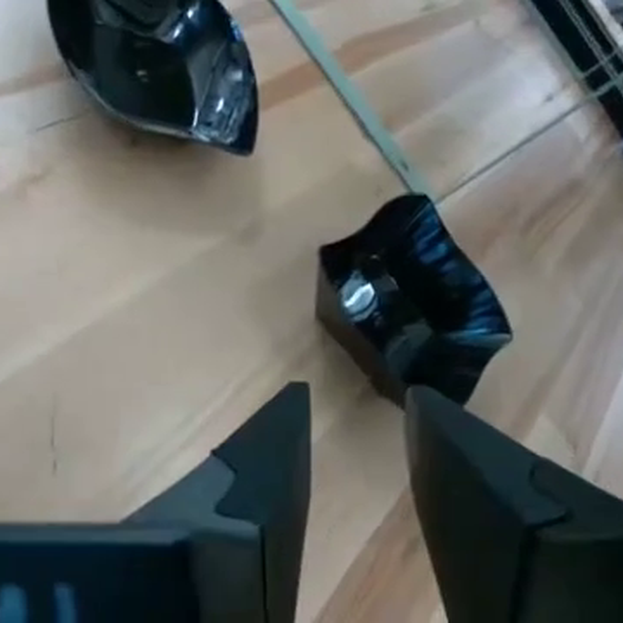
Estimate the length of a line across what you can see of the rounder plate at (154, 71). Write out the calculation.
Actual span: about 6.8 cm
Opposite edges: (73, 77), (255, 77)
Apparent span = 255 - 73 = 182 px
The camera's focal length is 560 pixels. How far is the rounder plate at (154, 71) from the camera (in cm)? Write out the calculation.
Distance = focal length * actual span / apparent span = 560 * 6.8 / 182 = 20.9 cm
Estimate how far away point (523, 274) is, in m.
0.36
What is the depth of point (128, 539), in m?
0.03
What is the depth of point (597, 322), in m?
0.39
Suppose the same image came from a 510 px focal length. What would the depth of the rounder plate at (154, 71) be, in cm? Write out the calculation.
Distance = focal length * actual span / apparent span = 510 * 6.8 / 182 = 19.1 cm
